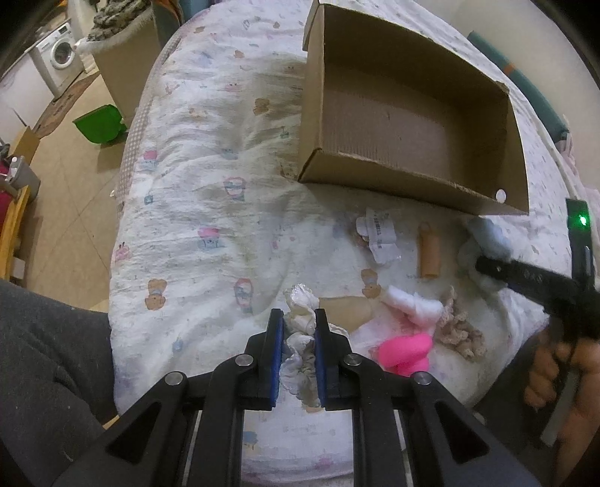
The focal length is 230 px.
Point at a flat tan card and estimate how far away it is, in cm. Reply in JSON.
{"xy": [348, 311], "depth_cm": 18.4}
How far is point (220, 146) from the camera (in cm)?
22.5
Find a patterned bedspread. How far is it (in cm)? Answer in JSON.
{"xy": [210, 209], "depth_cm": 19.5}
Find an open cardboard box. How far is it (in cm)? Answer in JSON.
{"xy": [412, 187], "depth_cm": 18.2}
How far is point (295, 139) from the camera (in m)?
0.23
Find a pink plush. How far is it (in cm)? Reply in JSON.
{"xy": [405, 352], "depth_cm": 15.1}
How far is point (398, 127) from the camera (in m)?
0.24
